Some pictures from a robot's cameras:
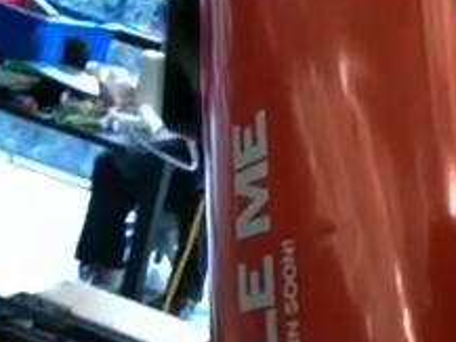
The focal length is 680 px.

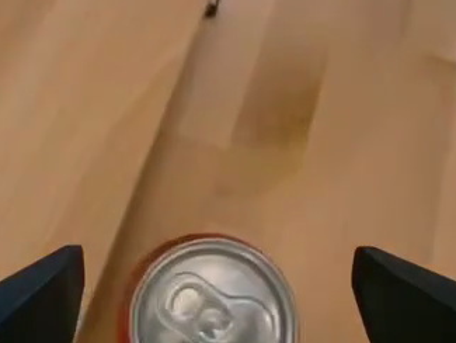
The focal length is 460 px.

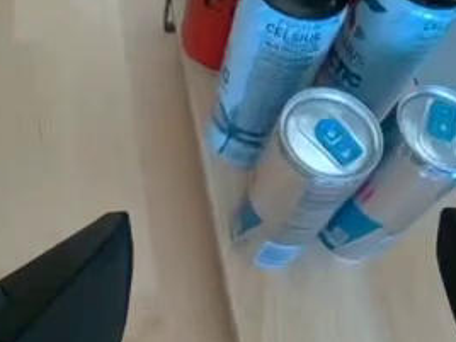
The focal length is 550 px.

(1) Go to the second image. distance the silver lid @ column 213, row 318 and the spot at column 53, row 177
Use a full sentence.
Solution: Measured point to point, the silver lid @ column 213, row 318 and the spot at column 53, row 177 are 11.7 centimetres apart.
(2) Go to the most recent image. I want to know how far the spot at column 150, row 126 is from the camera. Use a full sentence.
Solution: The spot at column 150, row 126 is at a depth of 45.9 centimetres.
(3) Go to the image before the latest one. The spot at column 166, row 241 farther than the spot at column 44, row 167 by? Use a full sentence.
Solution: The spot at column 166, row 241 sits deeper in the scene than the spot at column 44, row 167, by 4.0 centimetres.
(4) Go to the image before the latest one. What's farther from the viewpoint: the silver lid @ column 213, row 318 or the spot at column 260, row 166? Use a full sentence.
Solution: Given the silver lid @ column 213, row 318 and the spot at column 260, row 166, the farther one from the lens is the spot at column 260, row 166.
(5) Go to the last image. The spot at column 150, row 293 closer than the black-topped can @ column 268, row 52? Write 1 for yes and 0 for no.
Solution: 0
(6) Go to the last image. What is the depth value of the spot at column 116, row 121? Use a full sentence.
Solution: Measured from the camera, the spot at column 116, row 121 is 45.6 centimetres away.
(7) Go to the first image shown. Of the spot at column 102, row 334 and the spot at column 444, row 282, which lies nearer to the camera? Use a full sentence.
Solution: Weighing the spot at column 102, row 334 against the spot at column 444, row 282 for camera distance, the nearer is the spot at column 444, row 282.
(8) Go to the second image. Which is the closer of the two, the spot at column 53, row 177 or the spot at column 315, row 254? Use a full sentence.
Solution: Between the spot at column 53, row 177 and the spot at column 315, row 254, the one more in the foreground is the spot at column 53, row 177.
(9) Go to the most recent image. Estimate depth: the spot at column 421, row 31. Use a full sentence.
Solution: The camera sees the spot at column 421, row 31 at a depth of 30.0 centimetres.
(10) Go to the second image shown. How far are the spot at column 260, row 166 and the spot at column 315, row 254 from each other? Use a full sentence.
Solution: The direct distance between the spot at column 260, row 166 and the spot at column 315, row 254 works out to 6.4 centimetres.
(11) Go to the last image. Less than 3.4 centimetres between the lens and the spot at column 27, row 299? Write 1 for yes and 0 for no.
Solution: 0
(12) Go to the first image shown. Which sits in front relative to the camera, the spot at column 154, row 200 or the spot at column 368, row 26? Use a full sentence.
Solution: Of the spot at column 154, row 200 and the spot at column 368, row 26, the lower depth value goes to the spot at column 368, row 26.
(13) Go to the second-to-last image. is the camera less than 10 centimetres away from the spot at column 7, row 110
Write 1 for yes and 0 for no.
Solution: 0
